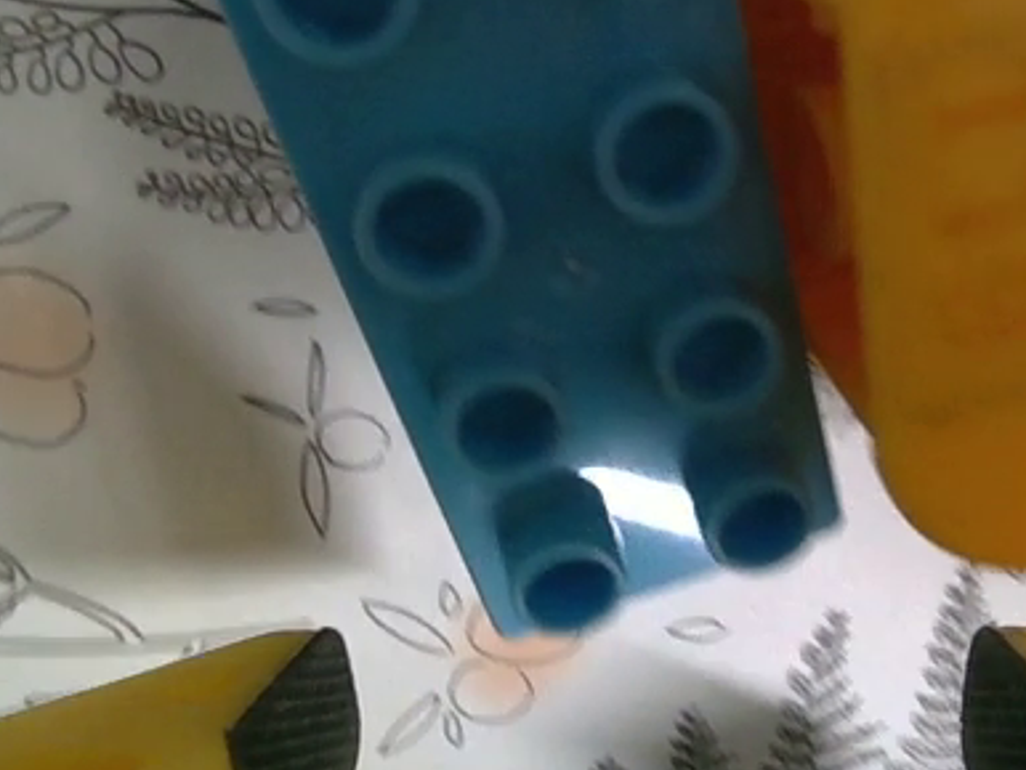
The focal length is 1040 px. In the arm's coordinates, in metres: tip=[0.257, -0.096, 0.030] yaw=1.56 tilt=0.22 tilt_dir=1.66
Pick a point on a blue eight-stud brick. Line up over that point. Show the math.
Blue eight-stud brick: at (522, 221)
Spot straight below the gripper: (617, 549)
Error right in the picture: about -0.009 m
Error up in the picture: about 0.046 m
Picture right, in the arm's axes = (cos(yaw), sin(yaw)) = (cos(1.56), sin(1.56)) = (0.011, 1.000)
Picture up, in the arm's axes = (-sin(yaw), cos(yaw)) = (-1.000, 0.011)
Move = error right * picture right + error up * picture up = -0.009 * (0.011, 1.000) + 0.046 * (-1.000, 0.011) = (-0.046, -0.008) m
New position = tip + move = (0.257, -0.096) + (-0.046, -0.008) = (0.211, -0.104) m
Length of the move = sqrt((-0.046)^2 + (-0.008)^2) = 0.047 m
Already lined up (within 0.02 m)? 0.047 >= 0.02, so no
